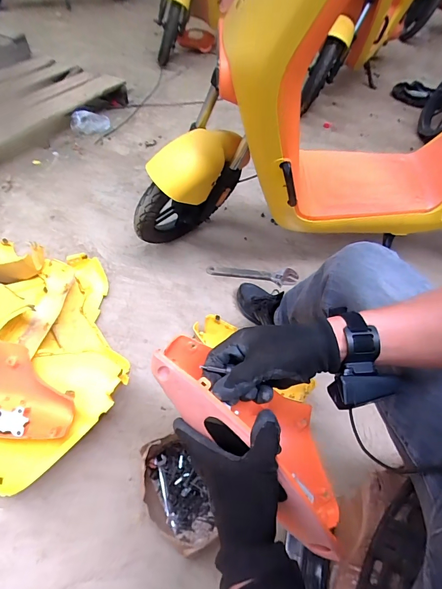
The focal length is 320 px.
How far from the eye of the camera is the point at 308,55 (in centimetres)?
55.6

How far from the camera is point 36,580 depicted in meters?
0.596

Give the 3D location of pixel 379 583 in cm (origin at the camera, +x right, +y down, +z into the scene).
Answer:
(23.1, 42.1, 47.0)

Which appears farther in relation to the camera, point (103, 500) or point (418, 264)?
point (418, 264)

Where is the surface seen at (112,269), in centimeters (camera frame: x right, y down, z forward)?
(-36.4, -8.5, 107.9)

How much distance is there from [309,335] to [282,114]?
582 millimetres

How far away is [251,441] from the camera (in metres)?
0.328

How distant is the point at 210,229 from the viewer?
121.7 cm

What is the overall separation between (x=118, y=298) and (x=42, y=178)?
0.792 meters

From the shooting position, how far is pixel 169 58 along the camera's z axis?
2357 mm

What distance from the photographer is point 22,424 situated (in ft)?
2.104

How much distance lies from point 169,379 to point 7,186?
1.393 metres

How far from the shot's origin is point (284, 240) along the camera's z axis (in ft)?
3.845

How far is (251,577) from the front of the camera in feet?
0.818

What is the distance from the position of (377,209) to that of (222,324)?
21.67 inches

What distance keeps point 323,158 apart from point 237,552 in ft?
3.301

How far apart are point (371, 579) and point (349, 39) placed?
1926mm

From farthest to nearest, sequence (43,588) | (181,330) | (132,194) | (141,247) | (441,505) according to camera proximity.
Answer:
(132,194) > (141,247) > (181,330) > (43,588) > (441,505)

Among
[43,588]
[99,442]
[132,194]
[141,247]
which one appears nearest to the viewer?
[43,588]

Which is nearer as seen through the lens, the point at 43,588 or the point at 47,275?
the point at 43,588

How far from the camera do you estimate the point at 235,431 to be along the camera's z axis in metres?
0.338

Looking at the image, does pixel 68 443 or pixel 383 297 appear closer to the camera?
pixel 383 297

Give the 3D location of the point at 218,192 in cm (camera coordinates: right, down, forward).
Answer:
(-0.8, -29.1, 92.4)
